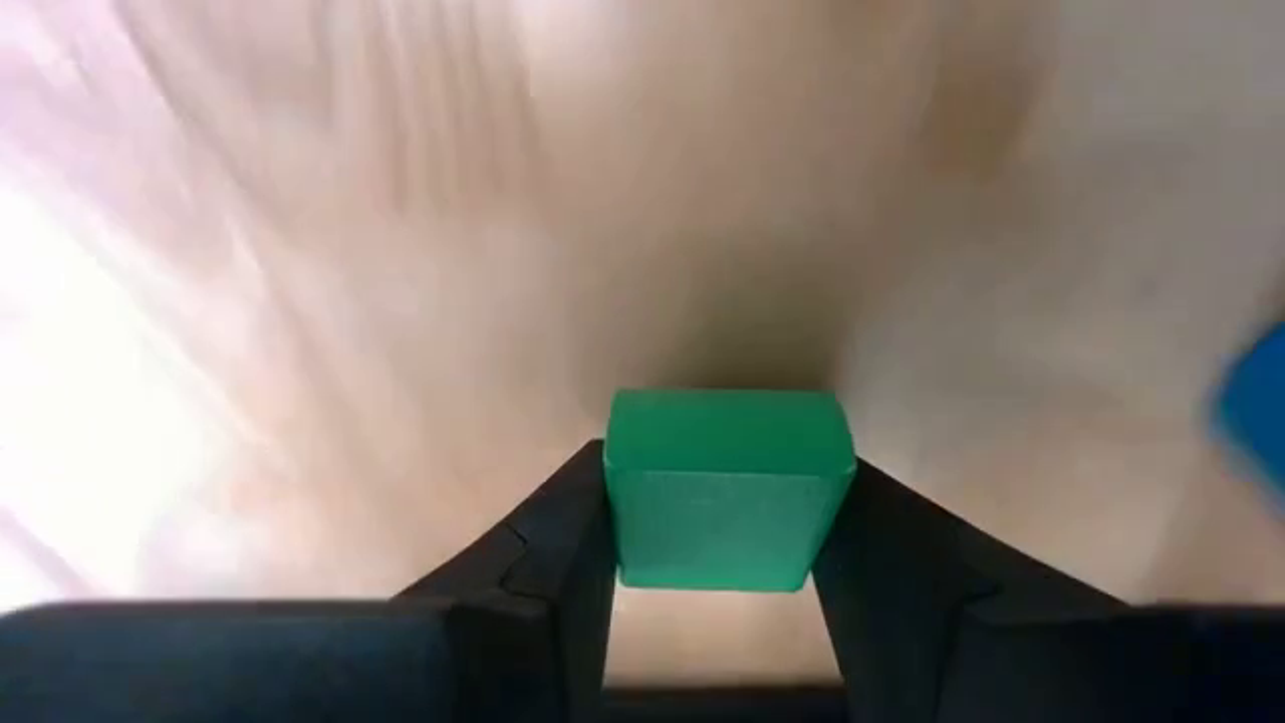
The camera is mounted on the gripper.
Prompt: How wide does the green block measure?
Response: I'd put it at 3.0 cm.

